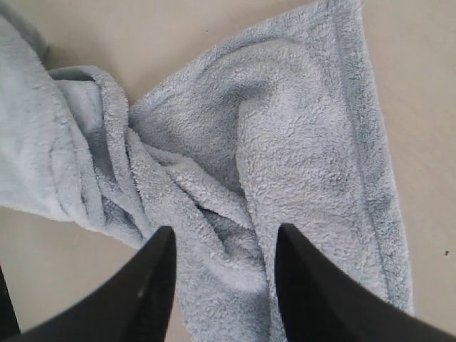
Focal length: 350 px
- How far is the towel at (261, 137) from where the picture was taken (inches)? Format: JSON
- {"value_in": 9.7}
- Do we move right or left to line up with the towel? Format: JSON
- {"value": "right"}
